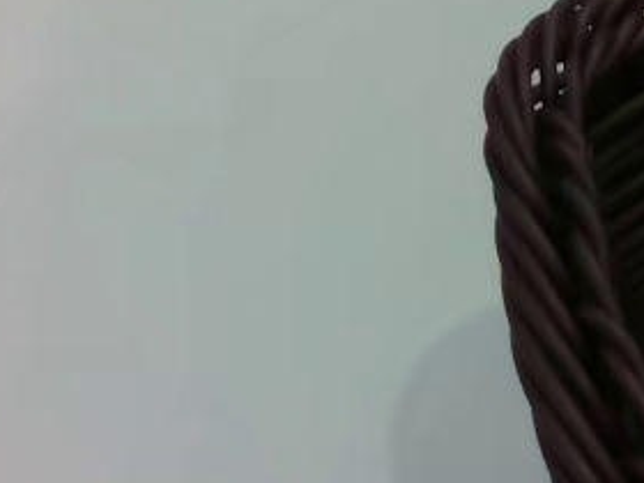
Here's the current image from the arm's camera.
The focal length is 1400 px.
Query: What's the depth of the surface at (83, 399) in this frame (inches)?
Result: 17.0 inches.
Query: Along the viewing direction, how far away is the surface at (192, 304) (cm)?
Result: 44.3 centimetres.
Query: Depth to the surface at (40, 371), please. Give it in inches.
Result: 17.3 inches.
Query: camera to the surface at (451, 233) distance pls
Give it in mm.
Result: 441 millimetres.
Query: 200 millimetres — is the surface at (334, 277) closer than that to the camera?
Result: No.
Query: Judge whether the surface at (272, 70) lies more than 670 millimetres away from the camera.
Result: No.
